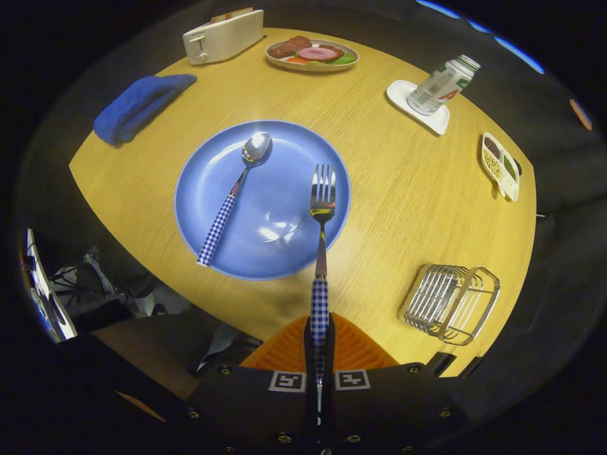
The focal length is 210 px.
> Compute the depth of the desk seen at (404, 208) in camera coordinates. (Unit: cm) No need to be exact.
Somewhere near 26 cm.
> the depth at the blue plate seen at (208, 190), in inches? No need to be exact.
Close to 9 in.
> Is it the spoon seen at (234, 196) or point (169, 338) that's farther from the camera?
Point (169, 338) is deeper.
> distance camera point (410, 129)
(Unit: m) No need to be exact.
I'd say 0.28 m.
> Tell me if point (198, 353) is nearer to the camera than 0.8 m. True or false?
True.
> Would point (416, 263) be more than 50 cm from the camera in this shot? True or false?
False.
